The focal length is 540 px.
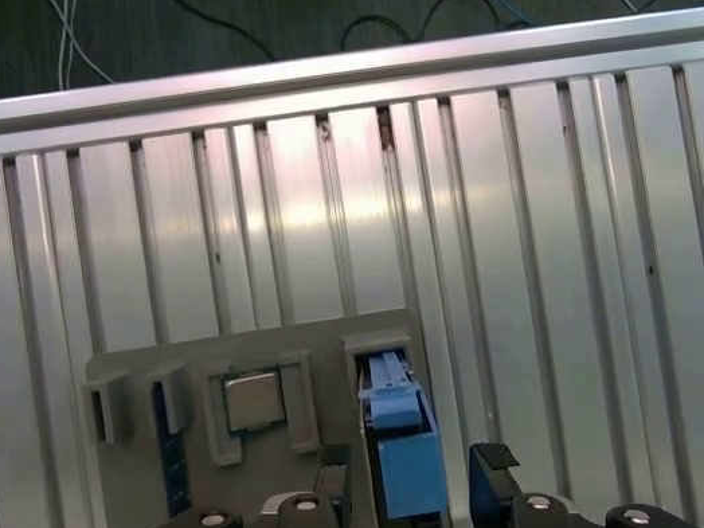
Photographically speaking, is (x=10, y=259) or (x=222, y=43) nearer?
(x=10, y=259)

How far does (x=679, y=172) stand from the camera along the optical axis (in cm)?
34.2

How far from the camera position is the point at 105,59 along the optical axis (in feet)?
3.972

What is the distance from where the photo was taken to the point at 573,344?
340 millimetres

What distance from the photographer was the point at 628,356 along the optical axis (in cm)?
33.9

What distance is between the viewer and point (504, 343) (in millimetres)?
340

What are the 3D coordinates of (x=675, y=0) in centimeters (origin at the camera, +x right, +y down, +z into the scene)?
(76.1, -62.1, 120.3)

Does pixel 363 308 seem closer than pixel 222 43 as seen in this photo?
Yes

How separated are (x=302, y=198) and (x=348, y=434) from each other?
0.495 ft

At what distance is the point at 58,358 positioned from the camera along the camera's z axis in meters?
0.342

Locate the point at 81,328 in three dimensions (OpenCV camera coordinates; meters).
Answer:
(-0.170, 0.041, 0.343)

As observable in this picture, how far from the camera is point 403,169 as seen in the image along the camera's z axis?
0.344 m

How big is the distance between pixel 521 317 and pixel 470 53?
17.6 cm

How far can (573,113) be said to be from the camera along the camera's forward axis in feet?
1.127

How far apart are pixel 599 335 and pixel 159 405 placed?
277 mm

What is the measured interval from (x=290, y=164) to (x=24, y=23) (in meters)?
1.212

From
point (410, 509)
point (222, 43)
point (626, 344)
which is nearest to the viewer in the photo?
point (410, 509)

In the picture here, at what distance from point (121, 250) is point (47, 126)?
94 millimetres

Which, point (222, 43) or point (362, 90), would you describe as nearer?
point (362, 90)

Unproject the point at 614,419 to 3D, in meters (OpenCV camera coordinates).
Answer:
(0.172, 0.102, 0.340)

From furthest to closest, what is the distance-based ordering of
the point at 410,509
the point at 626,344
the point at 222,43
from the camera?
the point at 222,43, the point at 626,344, the point at 410,509

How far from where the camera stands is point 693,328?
1.112 feet

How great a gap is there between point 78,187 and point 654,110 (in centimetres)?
38.1
